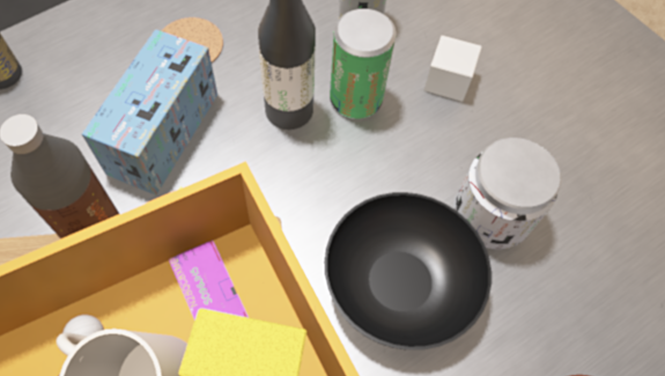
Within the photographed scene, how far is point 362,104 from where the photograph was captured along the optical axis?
71.0 cm

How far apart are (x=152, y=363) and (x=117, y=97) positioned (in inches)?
11.05

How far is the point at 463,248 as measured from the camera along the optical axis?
0.639m

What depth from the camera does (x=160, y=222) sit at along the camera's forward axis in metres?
0.563

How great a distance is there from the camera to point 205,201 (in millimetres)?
573

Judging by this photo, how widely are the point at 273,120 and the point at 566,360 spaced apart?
40.9cm

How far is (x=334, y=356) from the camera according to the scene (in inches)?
19.48

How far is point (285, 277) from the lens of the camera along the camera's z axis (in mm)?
577

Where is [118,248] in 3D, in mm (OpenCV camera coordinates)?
(-205, 58, 563)

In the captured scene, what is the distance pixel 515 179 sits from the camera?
59.5 cm

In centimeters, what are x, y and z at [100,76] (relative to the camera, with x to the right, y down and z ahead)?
(-29.7, -14.2, 75.3)

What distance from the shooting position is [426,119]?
0.744 meters

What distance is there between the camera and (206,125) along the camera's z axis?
28.59 inches

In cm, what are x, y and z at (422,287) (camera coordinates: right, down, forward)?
(9.4, 10.5, 63.9)
